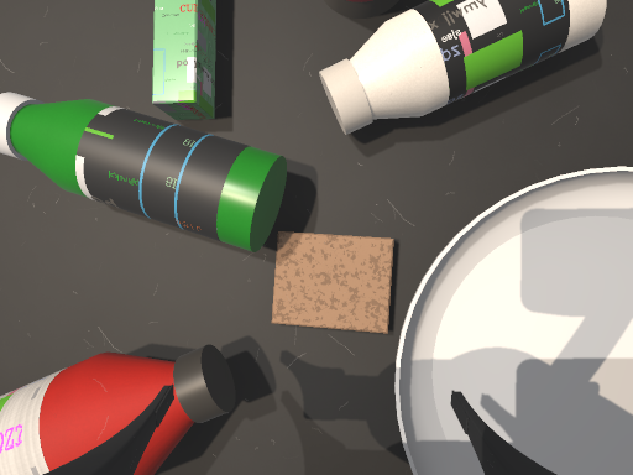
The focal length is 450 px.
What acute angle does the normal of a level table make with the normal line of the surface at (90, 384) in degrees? 53
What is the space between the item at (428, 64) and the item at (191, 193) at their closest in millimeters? 29
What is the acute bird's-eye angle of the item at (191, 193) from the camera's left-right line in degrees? 18
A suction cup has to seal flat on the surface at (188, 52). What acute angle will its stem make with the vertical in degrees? 2
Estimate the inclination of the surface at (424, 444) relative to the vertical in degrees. 50
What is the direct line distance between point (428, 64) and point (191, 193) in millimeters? 109
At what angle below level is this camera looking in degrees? 83
